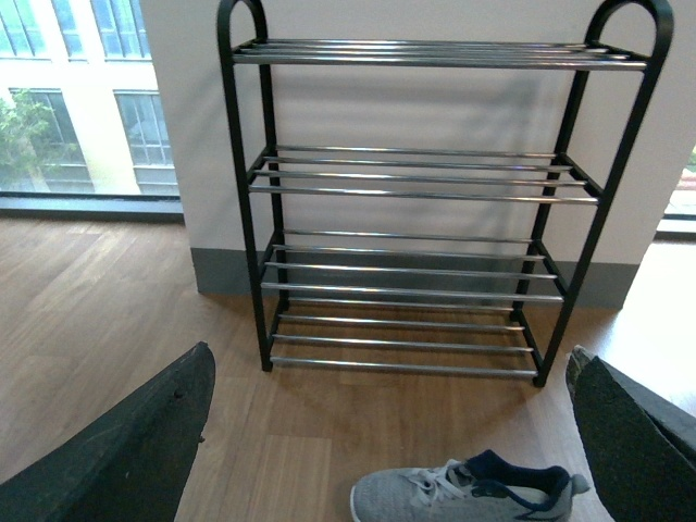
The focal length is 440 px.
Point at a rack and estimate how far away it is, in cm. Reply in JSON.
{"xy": [363, 301], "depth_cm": 89.2}
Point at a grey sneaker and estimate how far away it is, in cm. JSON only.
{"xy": [484, 488], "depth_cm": 53.4}
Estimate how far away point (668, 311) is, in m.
0.900
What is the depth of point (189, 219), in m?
0.881
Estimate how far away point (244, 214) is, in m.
0.584
